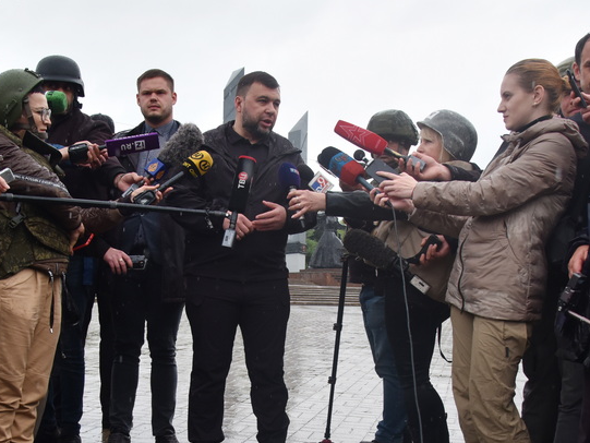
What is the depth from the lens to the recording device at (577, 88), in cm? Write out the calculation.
Edges: (567, 69), (584, 107)
Physical size across the view ≈ 12.6 cm
Size in the image = √((584 − 567)² + (107 − 69)²) = 42 px
Focal length ≈ 730 px
Depth = focal length × physical size ÷ size in the image = 730 × 12.6 ÷ 42 = 219.0 cm
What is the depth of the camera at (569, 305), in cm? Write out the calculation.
Edges: (578, 273), (557, 335)
Physical size across the view ≈ 21.3 cm
Size in the image = √((578 − 557)² + (335 − 273)²) = 65 px
Depth = focal length × physical size ÷ size in the image = 730 × 21.3 ÷ 65 = 239.2 cm
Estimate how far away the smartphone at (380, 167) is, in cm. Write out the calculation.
Edges: (372, 184), (396, 169)
Physical size across the view ≈ 10.3 cm
Size in the image = √((396 − 372)² + (184 − 169)²) = 28 px
Depth = focal length × physical size ÷ size in the image = 730 × 10.3 ÷ 28 = 268.5 cm
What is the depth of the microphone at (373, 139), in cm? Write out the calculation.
Edges: (336, 123), (404, 159)
Physical size across the view ≈ 30.9 cm
Size in the image = √((404 − 336)² + (159 − 123)²) = 77 px
Depth = focal length × physical size ÷ size in the image = 730 × 30.9 ÷ 77 = 292.9 cm
